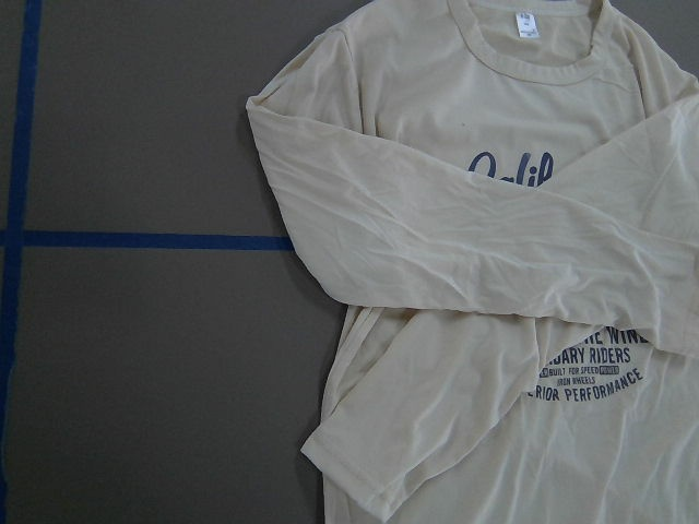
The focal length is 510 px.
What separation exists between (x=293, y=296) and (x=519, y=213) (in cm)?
20.2

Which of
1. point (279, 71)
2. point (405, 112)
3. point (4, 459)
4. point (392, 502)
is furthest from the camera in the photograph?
point (405, 112)

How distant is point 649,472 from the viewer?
415 mm

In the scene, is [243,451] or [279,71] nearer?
[243,451]

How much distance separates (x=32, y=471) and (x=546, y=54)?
1.680 feet

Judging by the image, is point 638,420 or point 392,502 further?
point 638,420

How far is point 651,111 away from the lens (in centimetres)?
49.2

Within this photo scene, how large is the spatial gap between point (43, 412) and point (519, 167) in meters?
0.393

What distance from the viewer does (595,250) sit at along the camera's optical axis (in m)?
0.437

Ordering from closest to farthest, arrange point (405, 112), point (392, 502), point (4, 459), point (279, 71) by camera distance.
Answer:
point (4, 459) < point (392, 502) < point (279, 71) < point (405, 112)

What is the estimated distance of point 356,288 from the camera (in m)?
0.364

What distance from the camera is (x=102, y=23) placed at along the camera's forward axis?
35.2 centimetres

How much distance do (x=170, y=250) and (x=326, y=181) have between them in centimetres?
11.9

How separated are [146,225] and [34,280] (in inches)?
2.90

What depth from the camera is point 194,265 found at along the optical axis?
0.342m

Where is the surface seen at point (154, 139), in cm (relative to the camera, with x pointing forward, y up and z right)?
(34.8, 8.6, -13.4)

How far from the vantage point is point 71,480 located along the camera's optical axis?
0.300 metres

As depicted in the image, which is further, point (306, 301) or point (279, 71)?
point (279, 71)

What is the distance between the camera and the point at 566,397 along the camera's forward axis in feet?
1.331

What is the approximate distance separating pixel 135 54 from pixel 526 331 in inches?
13.85

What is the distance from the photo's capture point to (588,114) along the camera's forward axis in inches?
18.45

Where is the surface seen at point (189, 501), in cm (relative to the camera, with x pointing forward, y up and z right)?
(31.7, -14.8, -10.0)

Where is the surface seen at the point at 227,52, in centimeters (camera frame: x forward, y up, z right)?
(37.6, 15.7, -9.1)
